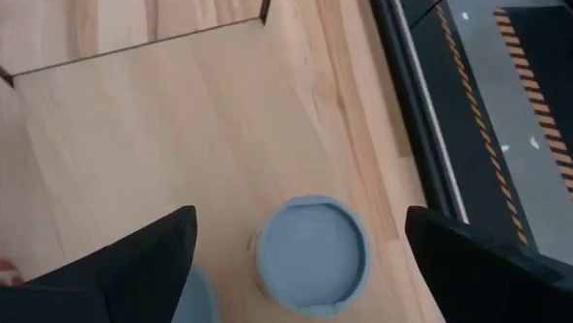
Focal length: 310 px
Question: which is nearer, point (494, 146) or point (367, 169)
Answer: point (367, 169)

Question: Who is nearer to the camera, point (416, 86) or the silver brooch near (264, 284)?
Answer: not in this picture

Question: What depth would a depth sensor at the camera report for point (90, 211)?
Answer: ~8.1 in

